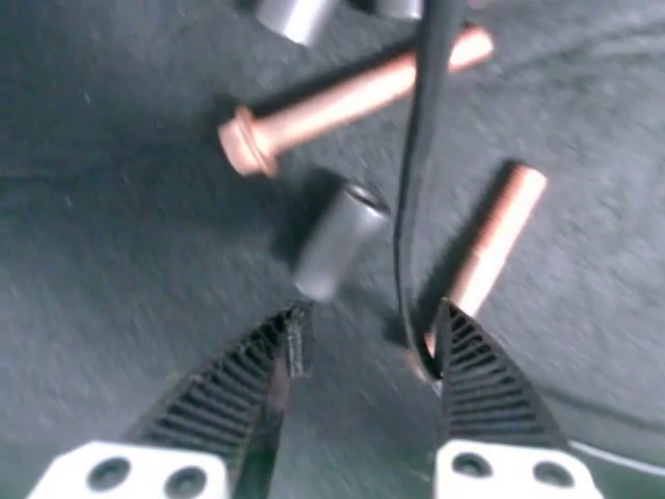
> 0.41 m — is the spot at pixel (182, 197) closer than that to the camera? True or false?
True
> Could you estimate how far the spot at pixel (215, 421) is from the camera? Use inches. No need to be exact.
4
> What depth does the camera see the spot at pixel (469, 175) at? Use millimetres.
154
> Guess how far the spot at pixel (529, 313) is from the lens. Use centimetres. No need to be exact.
17
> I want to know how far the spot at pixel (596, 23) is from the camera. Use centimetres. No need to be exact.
13
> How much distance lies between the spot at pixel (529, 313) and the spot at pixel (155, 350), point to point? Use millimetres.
147
